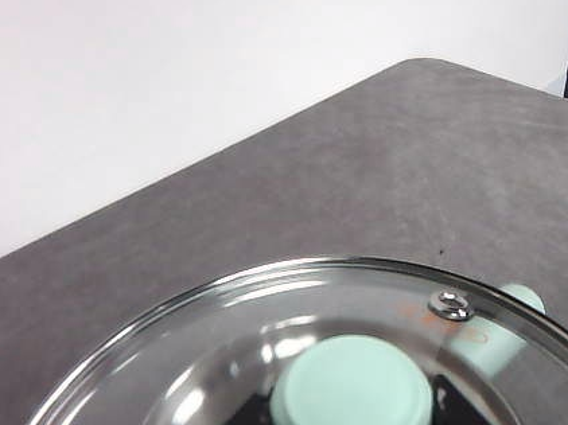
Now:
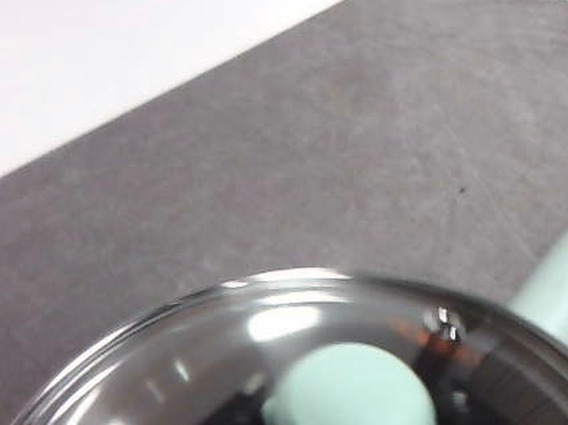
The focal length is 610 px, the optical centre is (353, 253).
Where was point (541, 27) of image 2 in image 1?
[520, 115]
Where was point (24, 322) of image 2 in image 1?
[86, 342]
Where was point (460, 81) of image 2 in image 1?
[447, 159]
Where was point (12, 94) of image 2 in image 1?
[81, 160]
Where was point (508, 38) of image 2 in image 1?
[491, 123]
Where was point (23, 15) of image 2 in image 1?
[96, 100]
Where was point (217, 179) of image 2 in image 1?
[241, 234]
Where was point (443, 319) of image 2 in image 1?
moved
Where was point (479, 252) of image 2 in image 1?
hidden
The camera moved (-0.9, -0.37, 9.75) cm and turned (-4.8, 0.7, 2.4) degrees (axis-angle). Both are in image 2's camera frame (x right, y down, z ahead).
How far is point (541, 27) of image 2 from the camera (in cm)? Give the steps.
Match in image 1: (520, 115)
Lens distortion: small
With the camera's turn undone = (520, 115) rotated by (4.8, -0.7, -2.4) degrees = (509, 54)
Shift in x = 509 - 541 = -32 px
Pixels from centre = 509 - 353 = 156 px
Depth = (focal length · move right - pixels from centre · move ahead) / shift = (610 · (-0.9) - 156 · 9.75) / (-32) = (-549 - 1521) / (-32) = -2070 / (-32) = 64.7 cm
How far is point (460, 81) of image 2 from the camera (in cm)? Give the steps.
Match in image 1: (447, 159)
Lens distortion: small
With the camera's turn undone = (447, 159) rotated by (4.8, -0.7, -2.4) degrees = (436, 102)
Shift in x = 436 - 460 = -24 px
Pixels from centre = 436 - 353 = 83 px
Depth = (focal length · move right - pixels from centre · move ahead) / shift = (610 · (-0.9) - 83 · 9.75) / (-24) = (-549 - 809.25) / (-24) = -1358.25 / (-24) = 56.6 cm
